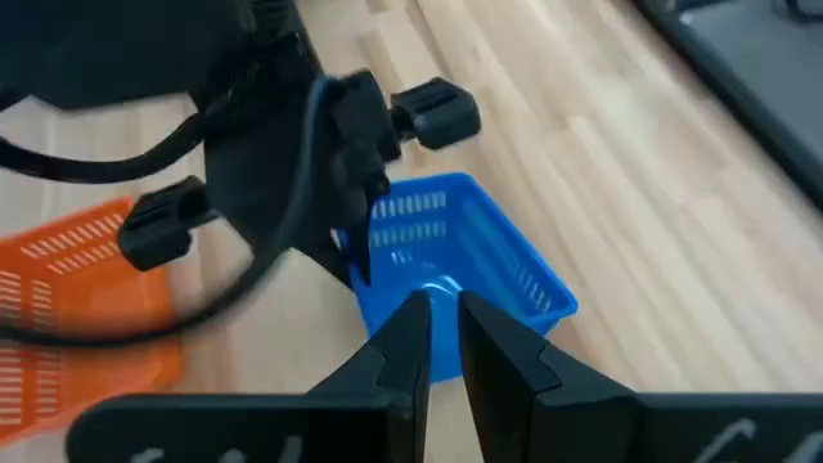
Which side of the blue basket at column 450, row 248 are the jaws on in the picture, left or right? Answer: left
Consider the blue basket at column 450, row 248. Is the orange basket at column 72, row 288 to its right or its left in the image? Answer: left
